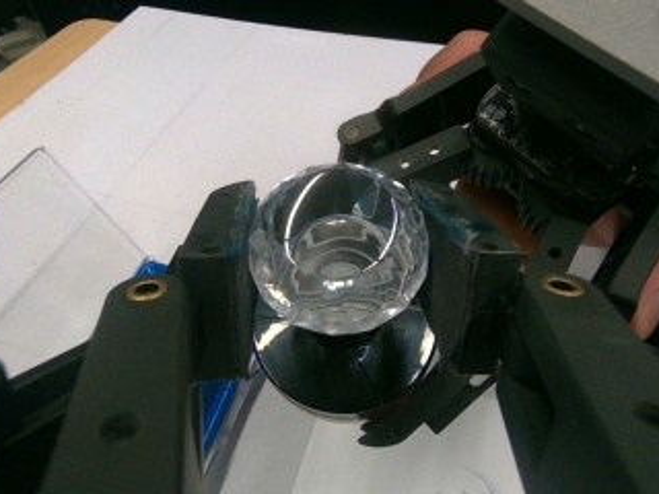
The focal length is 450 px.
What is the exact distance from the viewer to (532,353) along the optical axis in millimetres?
73

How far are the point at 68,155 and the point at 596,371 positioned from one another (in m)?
0.383

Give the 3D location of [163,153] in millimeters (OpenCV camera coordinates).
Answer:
(-131, -74, 345)

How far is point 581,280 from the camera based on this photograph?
81 mm

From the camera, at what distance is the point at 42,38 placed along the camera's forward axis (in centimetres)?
173.3

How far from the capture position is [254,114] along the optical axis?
377mm

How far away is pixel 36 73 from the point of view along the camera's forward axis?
1.462ft

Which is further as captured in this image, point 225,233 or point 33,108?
point 33,108

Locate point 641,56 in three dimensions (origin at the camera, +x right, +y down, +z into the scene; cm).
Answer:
(5.5, -3.4, 8.1)

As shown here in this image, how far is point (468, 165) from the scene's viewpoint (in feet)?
0.513

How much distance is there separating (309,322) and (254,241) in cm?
2.1

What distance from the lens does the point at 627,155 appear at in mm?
107

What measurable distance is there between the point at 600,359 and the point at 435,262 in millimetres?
42

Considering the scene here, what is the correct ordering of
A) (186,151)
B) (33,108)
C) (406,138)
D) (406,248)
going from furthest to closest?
(33,108) > (186,151) > (406,138) > (406,248)

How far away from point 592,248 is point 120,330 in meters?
0.144

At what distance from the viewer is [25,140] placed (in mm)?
353

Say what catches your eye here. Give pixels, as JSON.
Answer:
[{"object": "clear faceted crystal knob", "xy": [340, 248]}]

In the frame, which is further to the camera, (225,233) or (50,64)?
(50,64)
